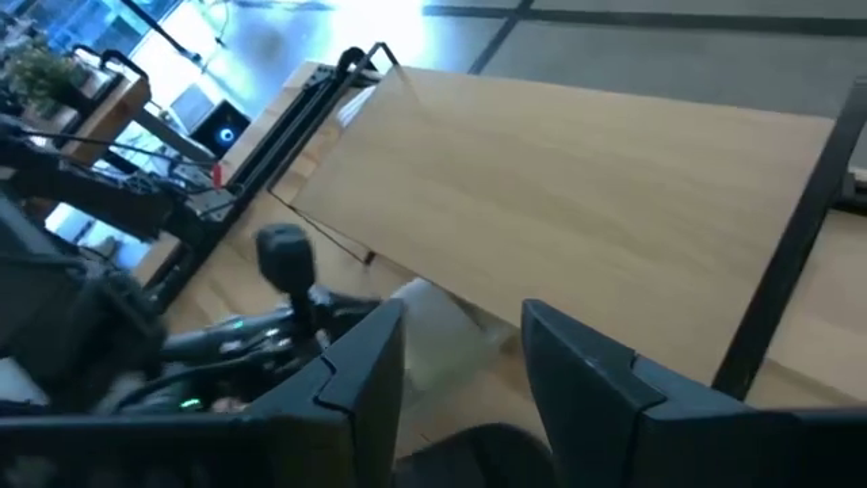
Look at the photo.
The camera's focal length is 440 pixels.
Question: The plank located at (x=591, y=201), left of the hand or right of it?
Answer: To bring the tool in line with the plank located at (x=591, y=201), nudge it right.

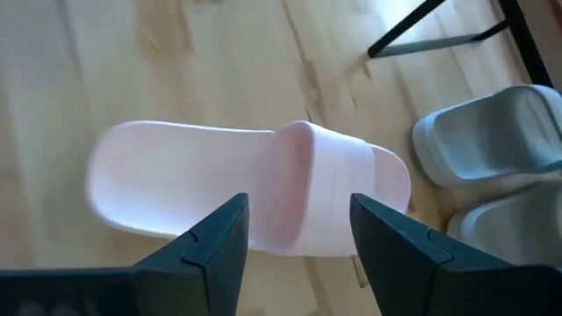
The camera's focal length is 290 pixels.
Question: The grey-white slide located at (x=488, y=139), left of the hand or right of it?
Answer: To bring the tool in line with the grey-white slide located at (x=488, y=139), nudge it right.

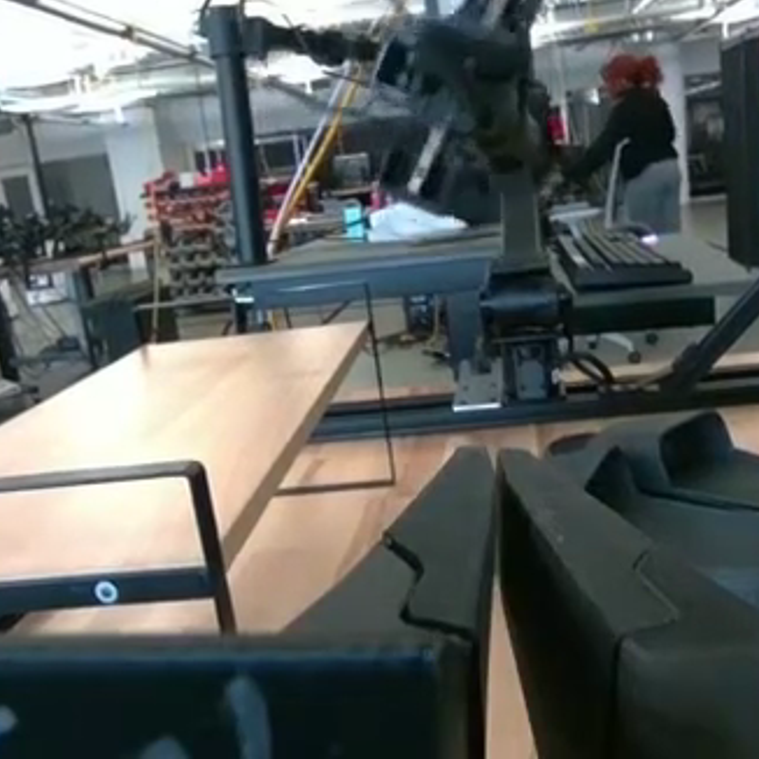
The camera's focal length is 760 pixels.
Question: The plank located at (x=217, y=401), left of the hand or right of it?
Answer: To bring the tool in line with the plank located at (x=217, y=401), nudge it left.

